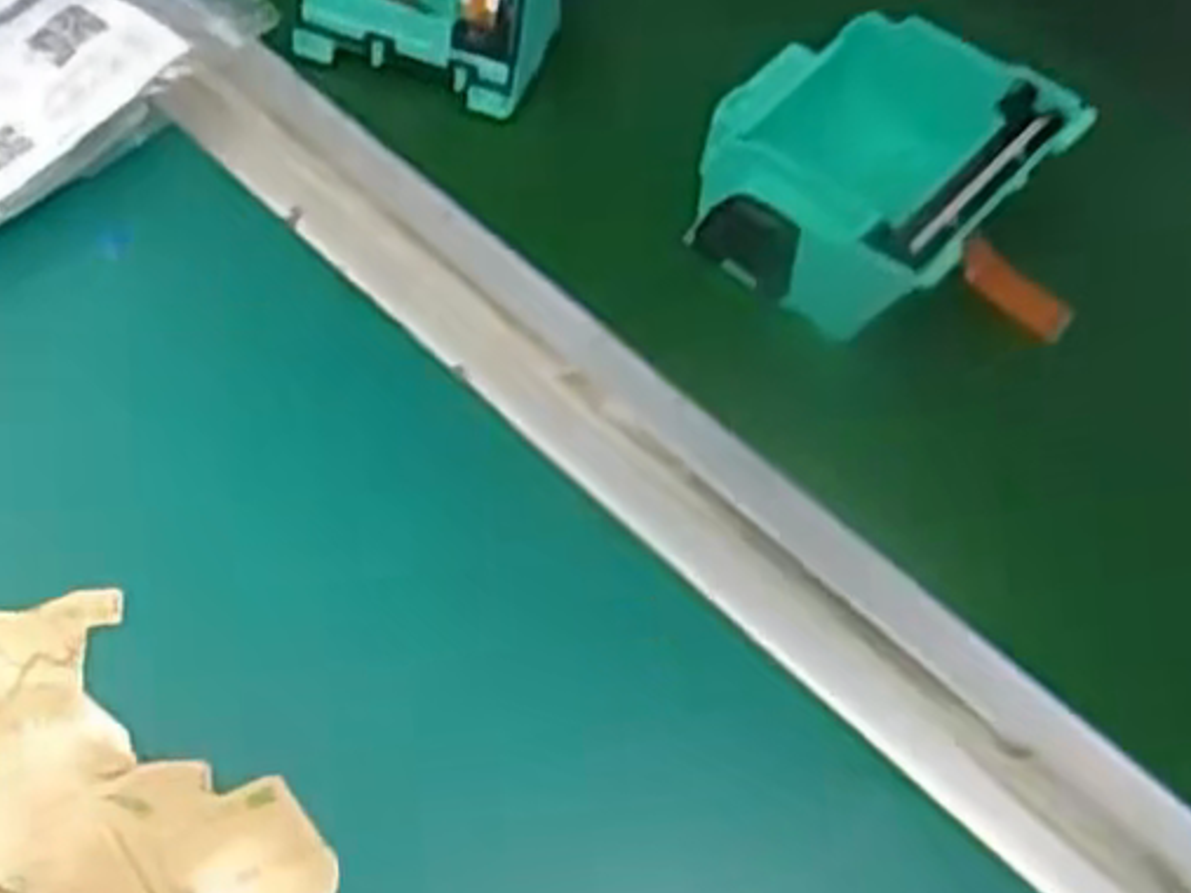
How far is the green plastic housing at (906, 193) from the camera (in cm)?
41.5
